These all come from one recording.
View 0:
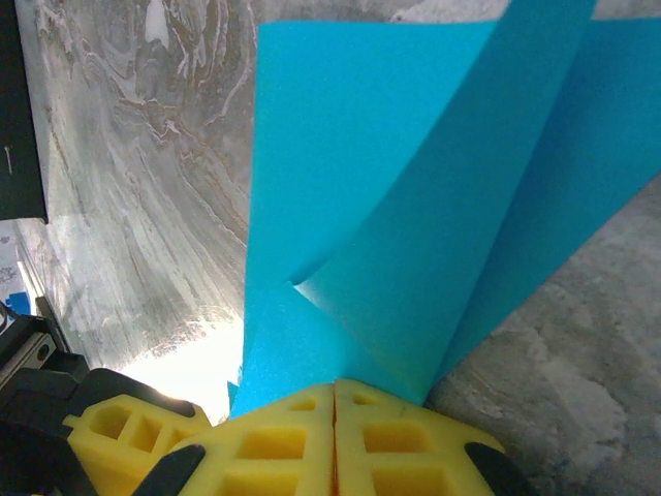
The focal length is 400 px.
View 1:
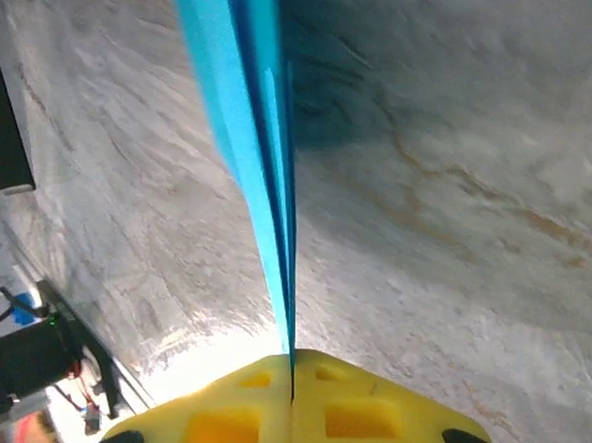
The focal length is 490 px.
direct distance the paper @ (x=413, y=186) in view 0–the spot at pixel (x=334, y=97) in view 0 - 27mm.
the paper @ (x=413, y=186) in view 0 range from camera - 72mm.
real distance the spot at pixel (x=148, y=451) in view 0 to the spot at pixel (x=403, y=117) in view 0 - 135mm.
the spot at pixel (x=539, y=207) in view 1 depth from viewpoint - 94mm.
